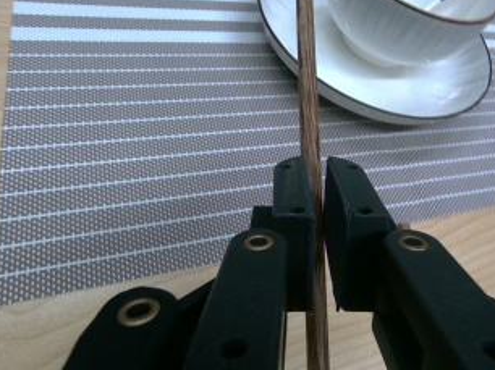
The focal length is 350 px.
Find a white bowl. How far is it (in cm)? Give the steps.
Pixel: (408, 23)
Opposite edges: (337, 24), (486, 24)
Span in the image = 486 - 337 = 149 px
True span ≈ 8.8 cm
Depth = focal length * true span / span in the image = 350 * 8.8 / 149 = 20.7 cm
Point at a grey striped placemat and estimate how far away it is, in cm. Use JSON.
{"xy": [151, 109], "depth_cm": 20.4}
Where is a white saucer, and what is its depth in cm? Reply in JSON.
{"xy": [414, 94], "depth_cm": 25.9}
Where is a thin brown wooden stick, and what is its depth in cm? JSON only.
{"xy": [309, 147], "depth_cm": 10.6}
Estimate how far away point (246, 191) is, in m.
0.194
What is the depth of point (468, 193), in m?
0.235
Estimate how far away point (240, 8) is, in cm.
26.7
